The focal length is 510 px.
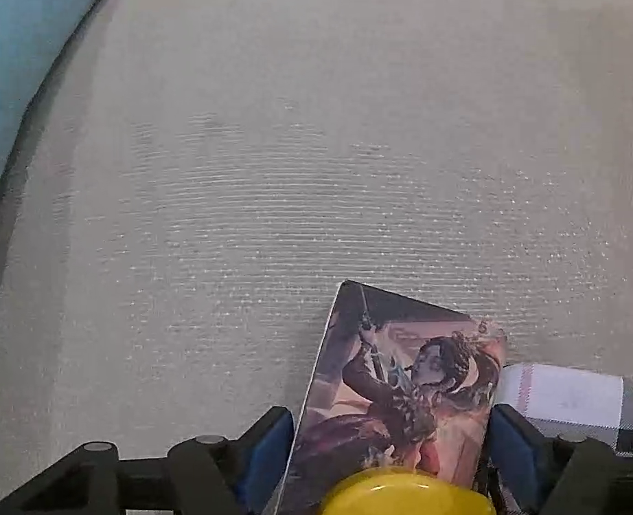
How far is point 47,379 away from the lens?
0.176 metres

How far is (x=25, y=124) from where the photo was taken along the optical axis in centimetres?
22.0

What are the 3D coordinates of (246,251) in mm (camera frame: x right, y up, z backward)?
(-26, 2, -193)

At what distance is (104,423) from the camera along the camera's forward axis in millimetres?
169

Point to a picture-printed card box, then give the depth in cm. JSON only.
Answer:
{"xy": [393, 386], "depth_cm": 13.8}

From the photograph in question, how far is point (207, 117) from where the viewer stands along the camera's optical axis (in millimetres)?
217

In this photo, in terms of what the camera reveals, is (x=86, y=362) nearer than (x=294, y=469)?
No

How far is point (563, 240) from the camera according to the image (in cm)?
19.3

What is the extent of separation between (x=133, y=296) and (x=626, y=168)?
0.222m

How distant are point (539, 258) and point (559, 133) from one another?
6.7 cm

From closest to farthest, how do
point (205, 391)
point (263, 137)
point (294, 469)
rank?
point (294, 469) → point (205, 391) → point (263, 137)

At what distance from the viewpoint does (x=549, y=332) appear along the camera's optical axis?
17.9cm

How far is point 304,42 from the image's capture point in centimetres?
23.3

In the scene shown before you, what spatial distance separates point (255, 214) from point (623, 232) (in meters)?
0.156

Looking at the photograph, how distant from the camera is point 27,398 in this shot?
0.173 m

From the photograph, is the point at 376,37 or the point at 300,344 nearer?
the point at 300,344

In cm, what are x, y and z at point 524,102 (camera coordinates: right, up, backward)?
(9.5, 7.4, -22.0)

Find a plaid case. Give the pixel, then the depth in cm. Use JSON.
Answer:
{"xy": [571, 402], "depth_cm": 14.5}

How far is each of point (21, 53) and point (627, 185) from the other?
0.287 meters
